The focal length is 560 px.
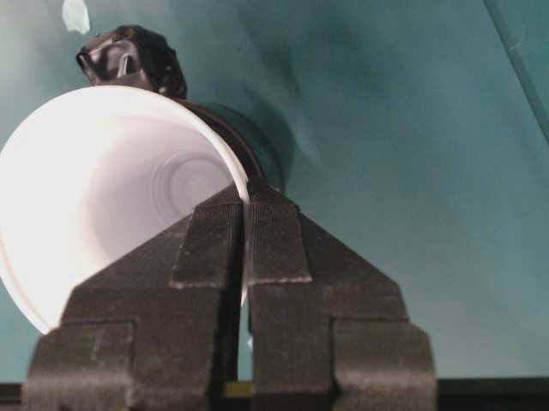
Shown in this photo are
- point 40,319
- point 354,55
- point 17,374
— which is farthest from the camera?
point 17,374

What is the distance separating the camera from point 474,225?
0.24 meters

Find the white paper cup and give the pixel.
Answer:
[112,189]

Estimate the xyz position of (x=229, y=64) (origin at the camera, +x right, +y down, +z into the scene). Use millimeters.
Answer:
(-18, -65, 242)

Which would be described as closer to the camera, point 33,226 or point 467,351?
point 33,226

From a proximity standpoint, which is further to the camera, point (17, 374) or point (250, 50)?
point (17, 374)

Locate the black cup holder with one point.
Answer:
[250,141]

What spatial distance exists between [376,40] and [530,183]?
8.8 centimetres

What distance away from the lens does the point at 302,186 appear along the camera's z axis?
9.73 inches

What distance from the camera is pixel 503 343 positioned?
247 mm

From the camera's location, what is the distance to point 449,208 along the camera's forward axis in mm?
240

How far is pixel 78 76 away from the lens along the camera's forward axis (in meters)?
0.25

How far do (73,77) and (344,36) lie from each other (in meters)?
0.12

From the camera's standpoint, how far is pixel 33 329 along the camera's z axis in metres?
0.28

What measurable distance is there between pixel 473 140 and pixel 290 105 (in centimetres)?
7.9

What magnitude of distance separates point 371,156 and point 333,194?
24 mm

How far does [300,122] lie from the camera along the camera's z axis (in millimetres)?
242

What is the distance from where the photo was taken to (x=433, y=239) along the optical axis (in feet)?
0.80

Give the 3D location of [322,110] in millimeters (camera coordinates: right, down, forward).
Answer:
(22, -44, 240)
